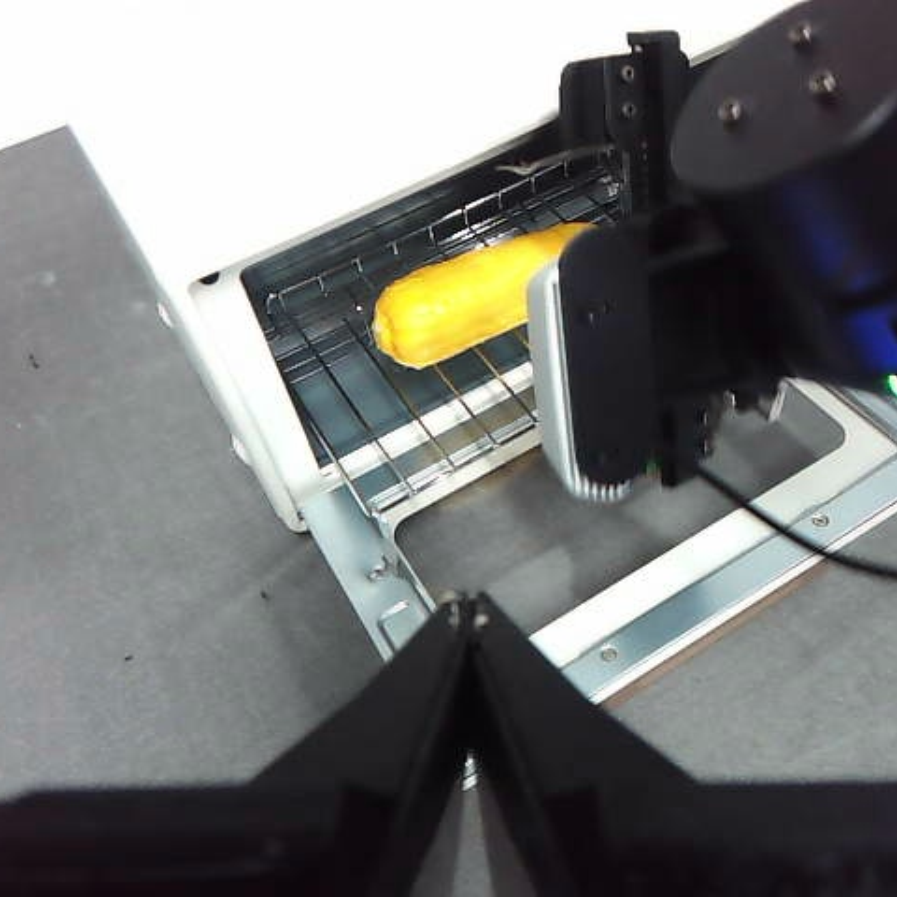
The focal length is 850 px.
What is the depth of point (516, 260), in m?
0.39
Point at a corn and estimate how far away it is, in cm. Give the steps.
Position in the image: (464, 309)
Edges: (471, 251), (506, 332)
Size in the image = √((506 - 471)² + (332 - 251)²) = 88 px
Physical size ≈ 4.0 cm
Depth = focal length × physical size / size in the image = 850 × 4.0 / 88 = 38.6 cm
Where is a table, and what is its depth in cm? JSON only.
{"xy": [27, 469], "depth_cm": 51.1}
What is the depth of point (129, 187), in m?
0.33
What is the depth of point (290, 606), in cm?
44.2
